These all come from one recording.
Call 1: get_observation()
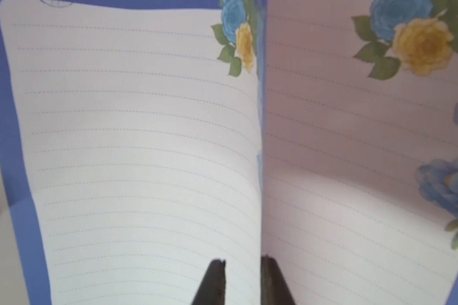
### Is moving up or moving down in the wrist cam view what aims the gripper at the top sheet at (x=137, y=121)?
up

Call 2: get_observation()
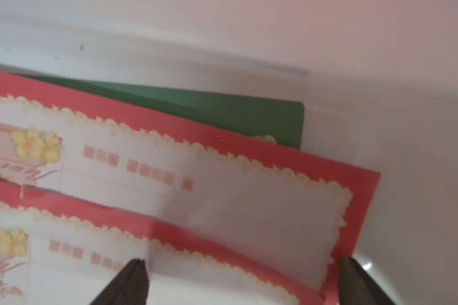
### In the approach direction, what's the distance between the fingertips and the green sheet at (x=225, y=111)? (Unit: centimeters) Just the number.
2.4

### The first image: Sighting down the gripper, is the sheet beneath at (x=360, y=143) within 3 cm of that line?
No

